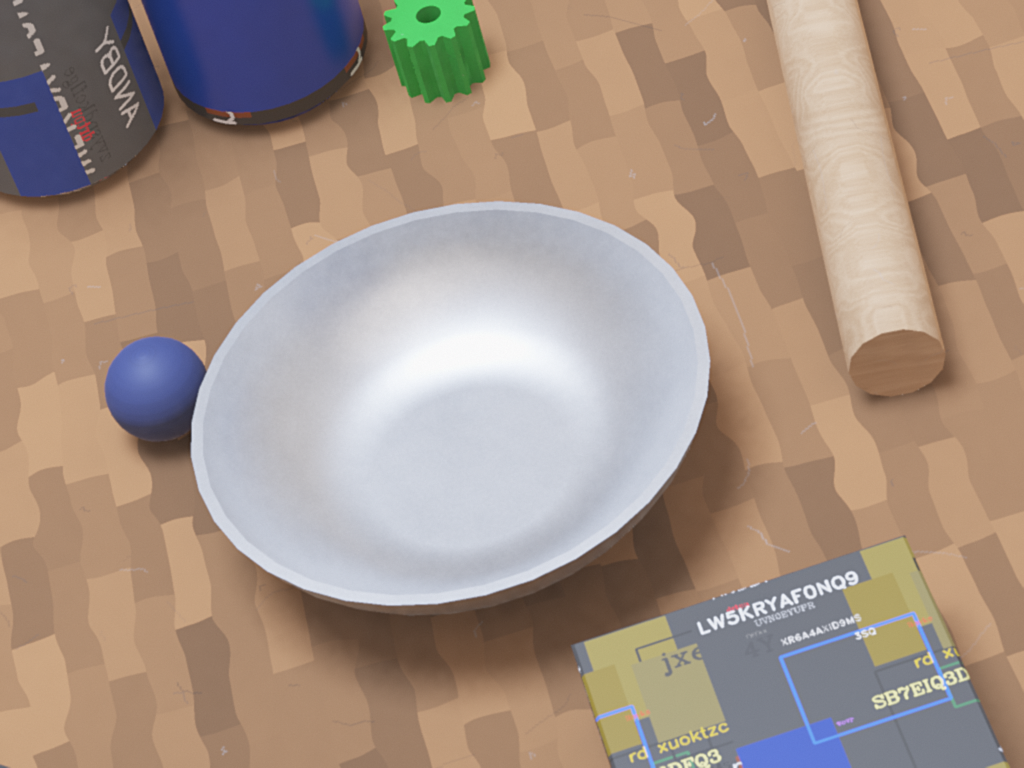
Input: Depth of the ball at (154,388) from the viewer?
A: 147.3 cm
B: 45.6 cm
C: 82.0 cm
Output: C
Input: Depth of the bowl at (451,407) from the viewer?
A: 140.4 cm
B: 82.2 cm
C: 48.1 cm
D: 239.8 cm
Output: B
Input: depth of the gear at (436,47)
A: 44.6 cm
B: 89.2 cm
C: 63.1 cm
Output: B
Input: Between the bowl at (451,407) and the ball at (154,388), how far is it?
A: 4.2 cm
B: 2.3 cm
C: 7.9 cm
Output: C
Input: From this vantage point, how far off is the spot at pixel (575,383)?
A: 38.0 cm
B: 81.8 cm
C: 17.7 cm
Output: B
Input: quick q: the spot at pixel (815,271) under 40 cm from the cam?
A: No
B: Yes
Output: A
Input: Estimate how far from the lens the spot at pixel (552,373) is.
A: 44.1 cm
B: 82.2 cm
Output: B
